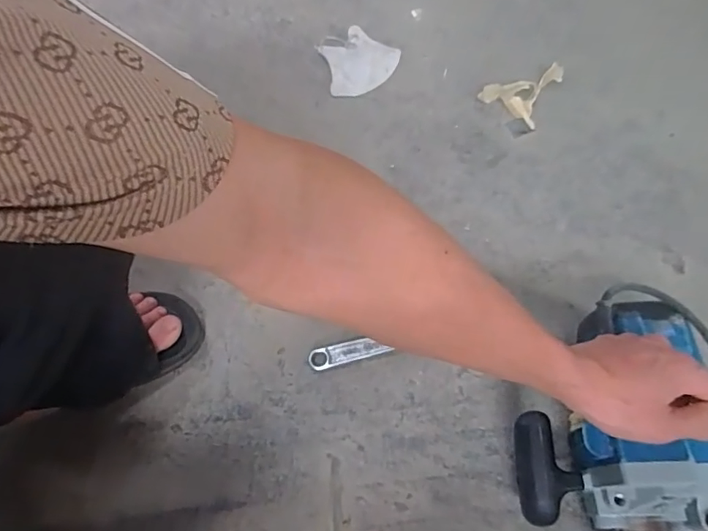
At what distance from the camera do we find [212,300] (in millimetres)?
617

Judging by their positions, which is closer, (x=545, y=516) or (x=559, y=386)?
(x=559, y=386)

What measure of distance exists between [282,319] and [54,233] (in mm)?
442

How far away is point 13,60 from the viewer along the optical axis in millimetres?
144

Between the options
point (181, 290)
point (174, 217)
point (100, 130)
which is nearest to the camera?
point (100, 130)

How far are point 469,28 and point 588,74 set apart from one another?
0.637 ft

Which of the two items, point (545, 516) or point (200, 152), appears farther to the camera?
point (545, 516)

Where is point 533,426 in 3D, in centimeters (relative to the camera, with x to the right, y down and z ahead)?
(17.0, 15.3, 48.8)

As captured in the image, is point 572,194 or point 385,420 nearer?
point 385,420

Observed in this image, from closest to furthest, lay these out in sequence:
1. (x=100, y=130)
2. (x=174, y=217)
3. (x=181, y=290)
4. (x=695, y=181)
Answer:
(x=100, y=130) → (x=174, y=217) → (x=181, y=290) → (x=695, y=181)

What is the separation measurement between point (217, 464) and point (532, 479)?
0.321 meters

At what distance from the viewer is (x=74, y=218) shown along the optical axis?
0.165m

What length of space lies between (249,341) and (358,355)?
12.9 centimetres

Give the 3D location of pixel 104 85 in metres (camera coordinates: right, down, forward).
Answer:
(-0.080, -0.058, 0.160)

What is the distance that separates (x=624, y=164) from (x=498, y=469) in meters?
0.439

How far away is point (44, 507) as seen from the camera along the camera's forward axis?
0.519m

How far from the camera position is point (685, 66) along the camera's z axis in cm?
75.4

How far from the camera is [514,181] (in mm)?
686

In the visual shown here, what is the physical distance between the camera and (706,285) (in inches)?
25.00

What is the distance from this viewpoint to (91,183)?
6.42 inches

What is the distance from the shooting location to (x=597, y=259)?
2.111ft

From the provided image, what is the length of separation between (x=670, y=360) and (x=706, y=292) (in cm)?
33.9

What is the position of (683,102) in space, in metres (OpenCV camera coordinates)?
(0.462, -0.229, 0.731)
